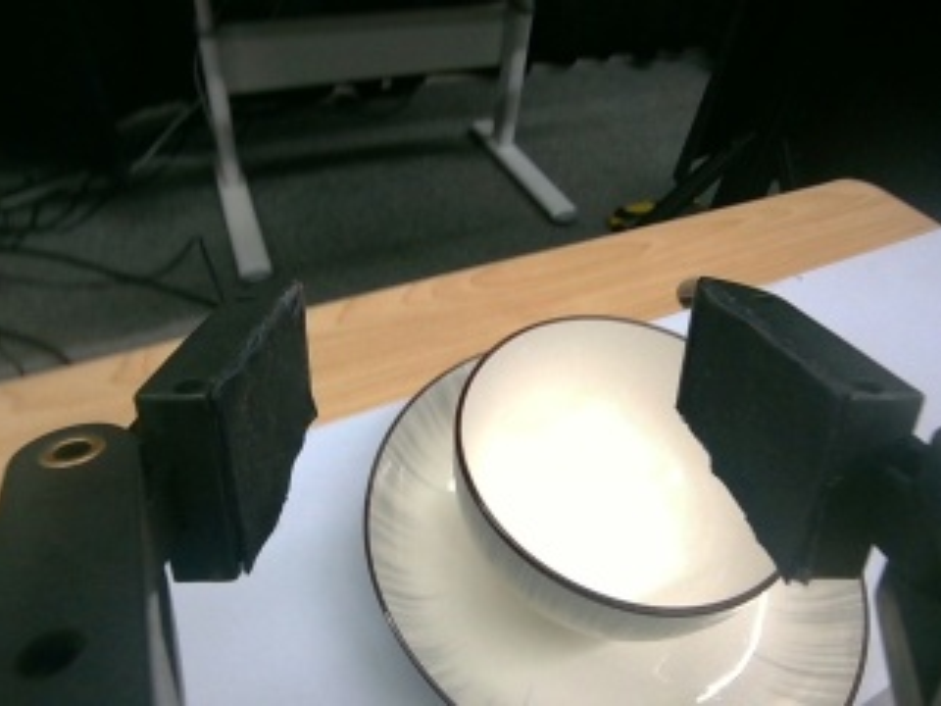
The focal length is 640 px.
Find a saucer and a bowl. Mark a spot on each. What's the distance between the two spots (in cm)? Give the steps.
Saucer: pixel (492, 654), depth: about 22.0 cm
Bowl: pixel (613, 536), depth: about 25.7 cm
Gap across the image: about 5.9 cm
Depth gap = 25.7 - 22.0 = 3.7 cm
Total distance = sqrt(gap across the image^2 + depth gap^2) = sqrt(5.9^2 + 3.7^2) = 7.0 cm
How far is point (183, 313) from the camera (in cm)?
127.4
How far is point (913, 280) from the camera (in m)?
0.411
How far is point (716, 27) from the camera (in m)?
2.202
